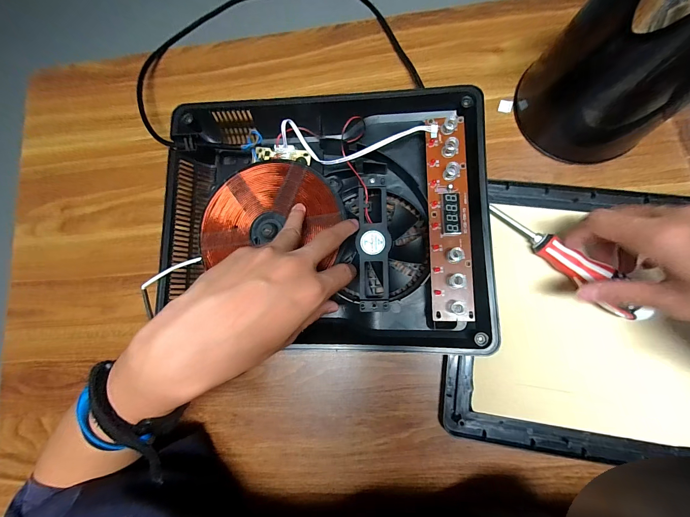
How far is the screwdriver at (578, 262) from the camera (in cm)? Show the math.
Opposite edges: (491, 203), (635, 320)
Real span across the line of sight ≈ 19.0 cm
Span in the image = √((635 − 491)² + (320 − 203)²) = 186 px
Focal length ≈ 300 px
Depth = focal length × real span / span in the image = 300 × 19.0 / 186 = 30.6 cm
